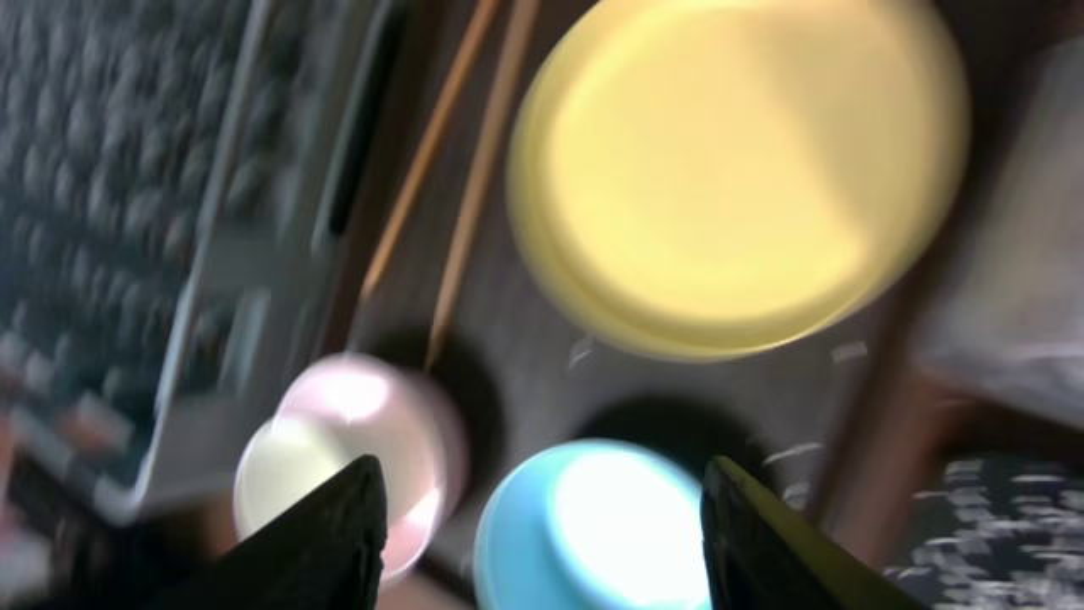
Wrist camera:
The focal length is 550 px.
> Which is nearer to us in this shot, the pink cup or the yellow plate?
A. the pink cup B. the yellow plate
B
